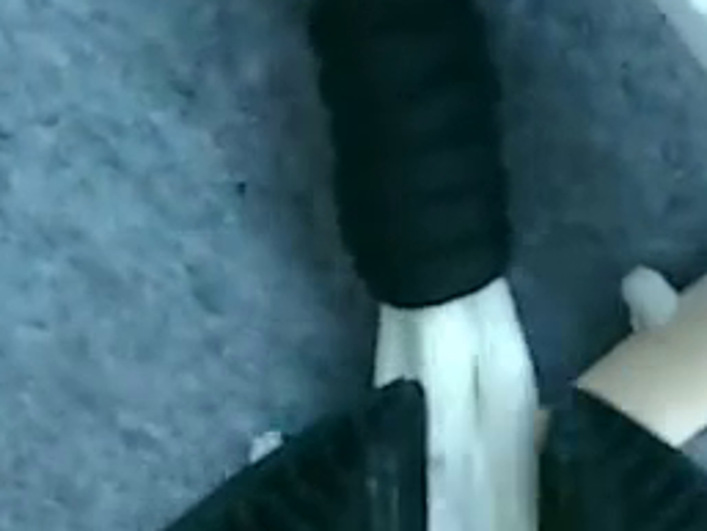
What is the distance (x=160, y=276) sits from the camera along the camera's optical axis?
13.9 centimetres

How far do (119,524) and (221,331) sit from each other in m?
0.026

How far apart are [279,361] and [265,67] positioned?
0.106 ft

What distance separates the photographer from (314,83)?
13.2 cm

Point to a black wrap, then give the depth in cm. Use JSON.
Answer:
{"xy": [414, 149], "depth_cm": 12.3}

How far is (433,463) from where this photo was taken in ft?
0.404

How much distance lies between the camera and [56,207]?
5.47 inches

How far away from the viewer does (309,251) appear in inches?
5.35

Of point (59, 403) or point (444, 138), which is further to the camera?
point (59, 403)

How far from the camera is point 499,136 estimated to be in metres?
0.128

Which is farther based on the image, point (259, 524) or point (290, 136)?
point (290, 136)

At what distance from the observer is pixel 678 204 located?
0.128m

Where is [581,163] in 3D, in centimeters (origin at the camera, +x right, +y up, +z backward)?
(2.4, 1.1, -12.9)

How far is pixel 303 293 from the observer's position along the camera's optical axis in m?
0.137

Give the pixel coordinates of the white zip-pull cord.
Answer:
[471, 353]

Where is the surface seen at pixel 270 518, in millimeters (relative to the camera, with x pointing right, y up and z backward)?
(-7, -21, -109)

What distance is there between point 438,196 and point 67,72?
42mm
